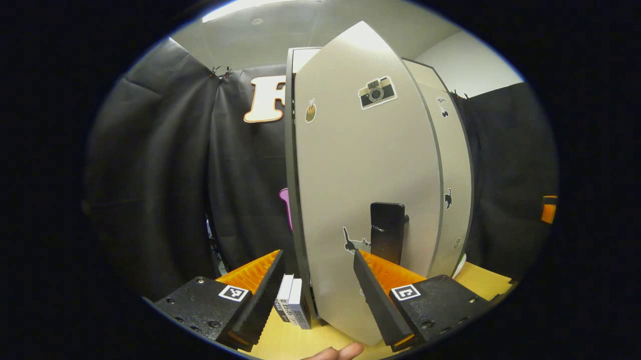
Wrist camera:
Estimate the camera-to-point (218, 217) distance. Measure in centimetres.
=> It's roughly 58.1 cm from the lens.
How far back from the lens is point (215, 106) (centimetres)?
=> About 59.0 cm from the camera.
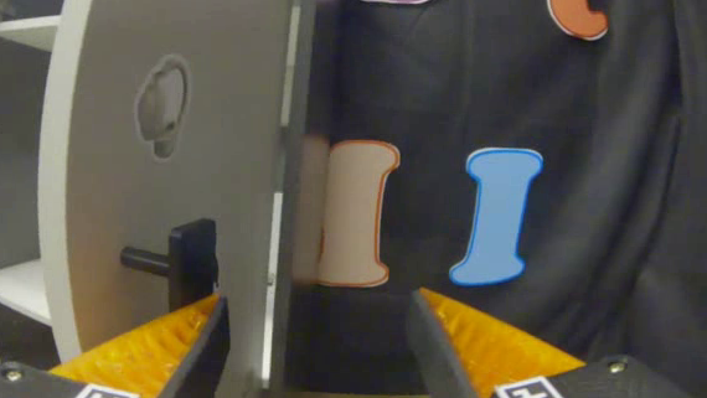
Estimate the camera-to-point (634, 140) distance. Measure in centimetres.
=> It's roughly 68.2 cm from the lens.
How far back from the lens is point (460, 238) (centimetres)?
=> About 74.0 cm from the camera.
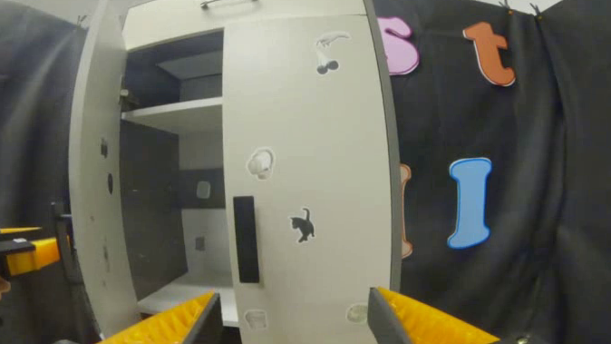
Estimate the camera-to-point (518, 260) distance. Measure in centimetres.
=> It's roughly 76.7 cm from the lens.
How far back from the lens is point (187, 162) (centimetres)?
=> About 74.2 cm from the camera.
